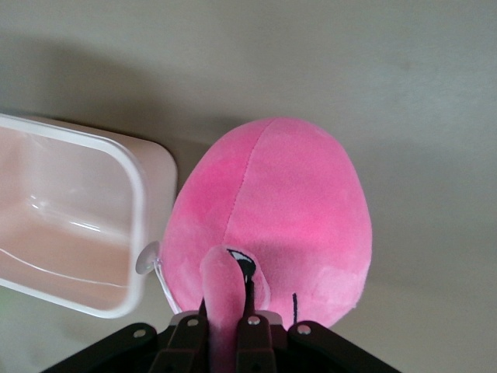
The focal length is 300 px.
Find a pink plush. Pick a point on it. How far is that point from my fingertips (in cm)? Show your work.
Where the fingertips would meet: pixel (230, 297), depth ≈ 16.4 cm
Pink plush: pixel (273, 194), depth ≈ 18.9 cm
Forward = object depth − fingertip depth = 18.9 − 16.4 = 2.5 cm
Right of the fingertips ≈ 2.5 cm
Down from the fingertips ≈ -5.5 cm
Straight-line distance = √(forward² + right² + down²) = √(2.5² + 2.5² + (-5.5)²) = 6.5 cm
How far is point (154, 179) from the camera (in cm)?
35.8
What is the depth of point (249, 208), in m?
0.180
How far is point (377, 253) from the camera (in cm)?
43.4
